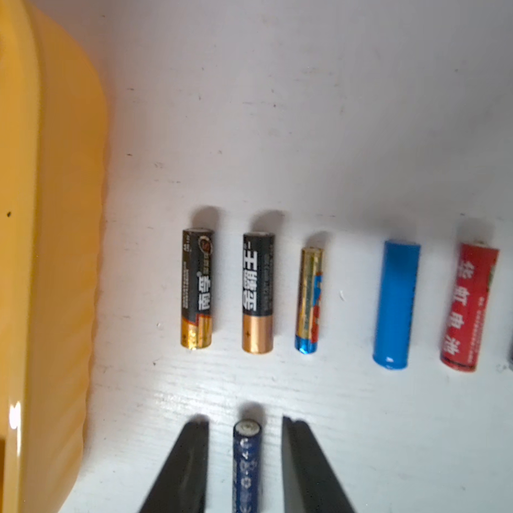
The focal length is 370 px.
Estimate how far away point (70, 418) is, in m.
0.157
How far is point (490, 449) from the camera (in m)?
0.160
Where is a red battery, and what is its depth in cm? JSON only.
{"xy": [461, 345], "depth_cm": 14.6}
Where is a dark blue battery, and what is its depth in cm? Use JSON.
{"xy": [248, 430], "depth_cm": 16.5}
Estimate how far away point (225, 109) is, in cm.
16.1
